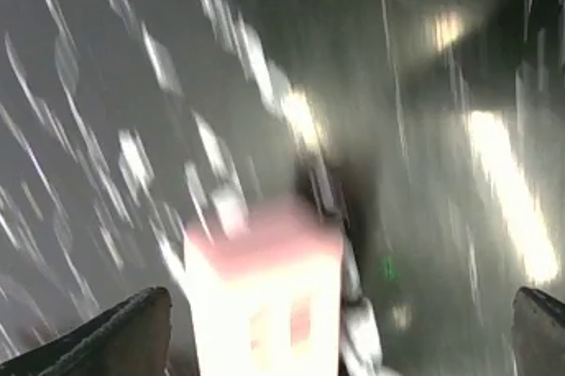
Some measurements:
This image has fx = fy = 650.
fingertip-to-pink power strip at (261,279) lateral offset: Left 2.2 centimetres.
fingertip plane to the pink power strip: 2.1 centimetres.
